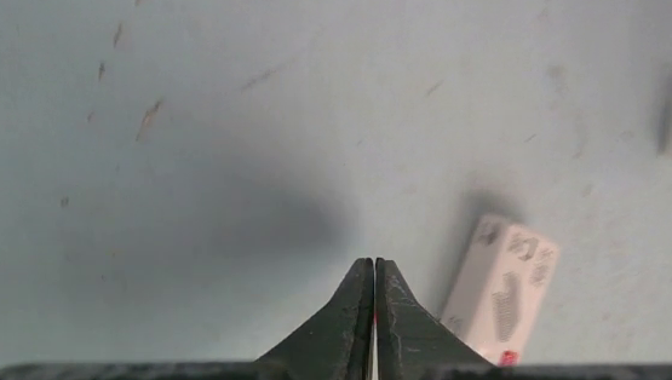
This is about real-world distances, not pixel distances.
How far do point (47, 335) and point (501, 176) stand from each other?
0.490ft

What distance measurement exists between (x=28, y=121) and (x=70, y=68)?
1.5 centimetres

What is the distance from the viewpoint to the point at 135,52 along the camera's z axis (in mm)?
128

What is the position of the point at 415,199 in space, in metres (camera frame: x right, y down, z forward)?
(0.027, 0.003, 0.171)

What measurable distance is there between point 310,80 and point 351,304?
7.1cm

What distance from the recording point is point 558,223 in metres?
0.207

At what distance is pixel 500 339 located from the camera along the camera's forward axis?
173 mm

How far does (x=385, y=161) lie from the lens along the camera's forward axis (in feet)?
0.540

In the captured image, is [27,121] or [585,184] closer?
[27,121]

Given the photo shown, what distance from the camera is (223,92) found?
0.139 m

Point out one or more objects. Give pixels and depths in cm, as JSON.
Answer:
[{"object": "small white printed cardboard box", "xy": [503, 289], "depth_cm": 17.4}]

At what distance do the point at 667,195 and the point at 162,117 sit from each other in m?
0.239

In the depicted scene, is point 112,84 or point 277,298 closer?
point 112,84

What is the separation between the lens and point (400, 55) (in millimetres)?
165

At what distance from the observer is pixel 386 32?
0.531 ft

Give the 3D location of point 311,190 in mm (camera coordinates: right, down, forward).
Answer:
(-7, 0, 153)

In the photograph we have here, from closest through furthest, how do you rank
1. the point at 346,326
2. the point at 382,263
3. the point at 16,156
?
the point at 346,326 < the point at 16,156 < the point at 382,263

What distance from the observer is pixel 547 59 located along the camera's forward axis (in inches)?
7.79
